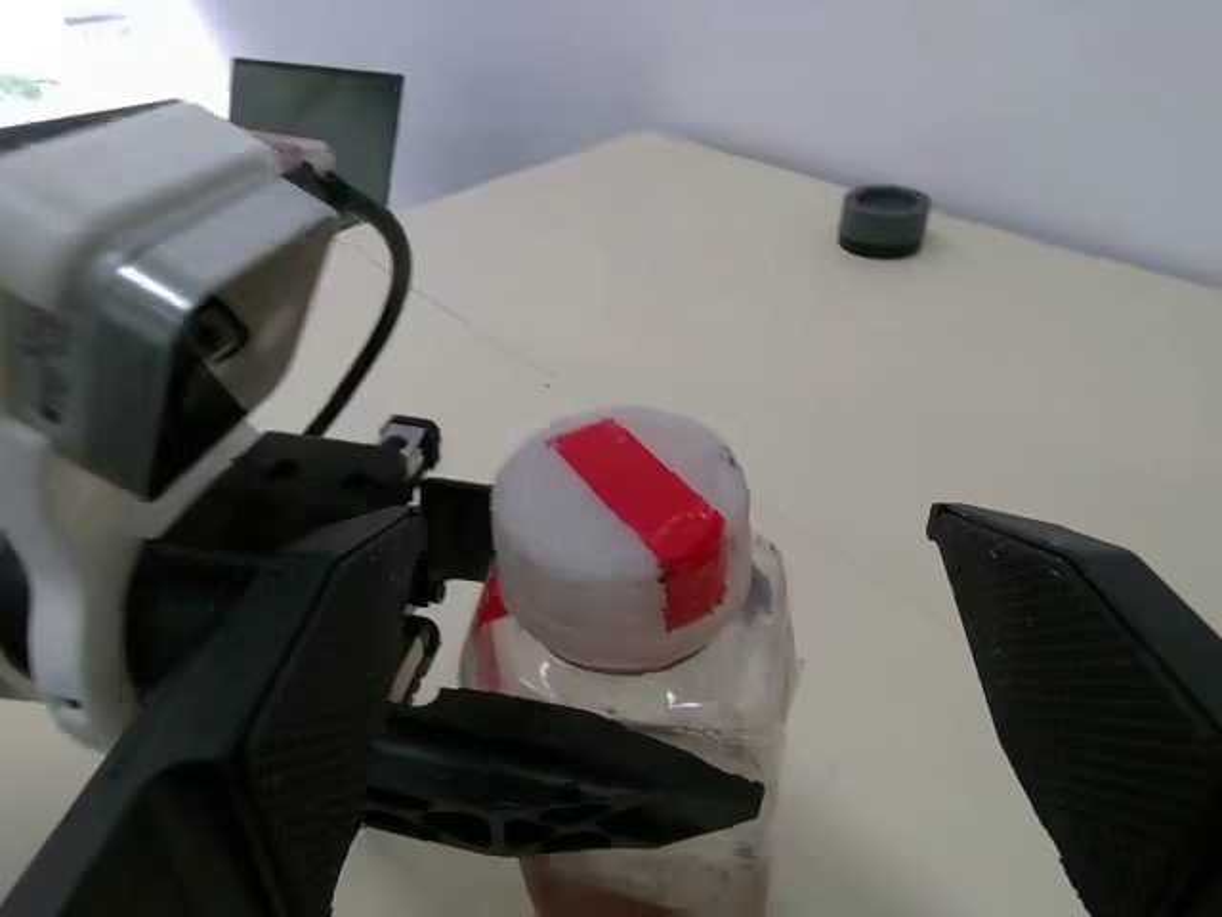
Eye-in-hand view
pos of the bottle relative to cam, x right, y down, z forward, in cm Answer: [0.4, 1.9, 9.7]
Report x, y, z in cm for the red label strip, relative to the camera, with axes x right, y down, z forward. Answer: [0.9, 0.8, 9.8]
